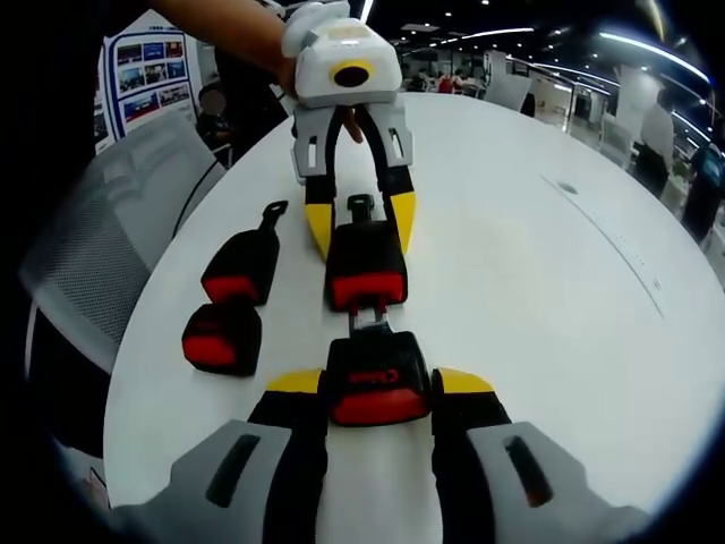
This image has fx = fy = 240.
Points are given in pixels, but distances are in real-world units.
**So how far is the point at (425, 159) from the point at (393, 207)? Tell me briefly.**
Around 21.9 cm, point to point.

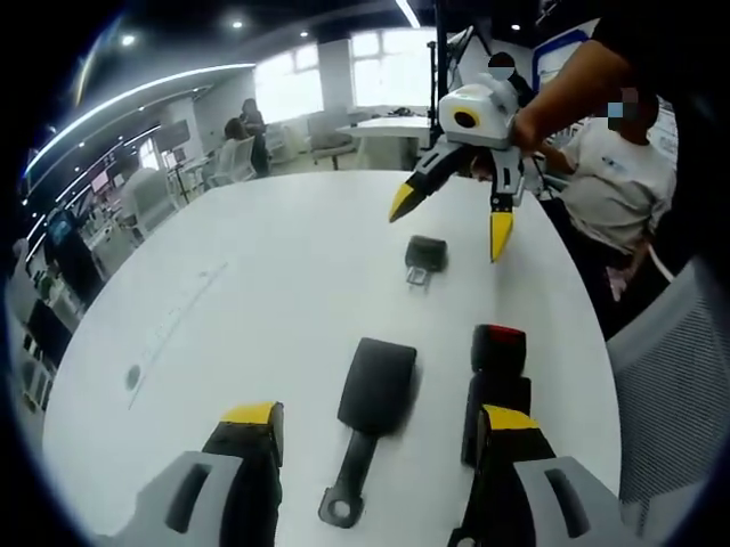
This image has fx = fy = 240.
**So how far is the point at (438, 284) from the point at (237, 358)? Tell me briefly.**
Around 24.5 cm, point to point.

